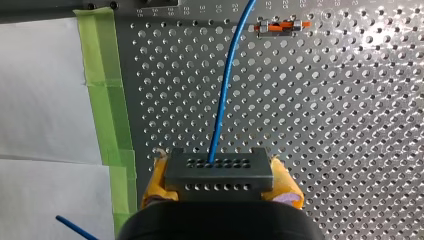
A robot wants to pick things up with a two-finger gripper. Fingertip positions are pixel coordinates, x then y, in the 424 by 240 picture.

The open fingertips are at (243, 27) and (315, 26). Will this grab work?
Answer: Yes

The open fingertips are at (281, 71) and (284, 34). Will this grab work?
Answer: No

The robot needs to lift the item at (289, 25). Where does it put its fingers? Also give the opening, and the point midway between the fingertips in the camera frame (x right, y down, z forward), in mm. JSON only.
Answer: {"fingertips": [[278, 46], [280, 7]], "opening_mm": 30, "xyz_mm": [53, -82, 245]}

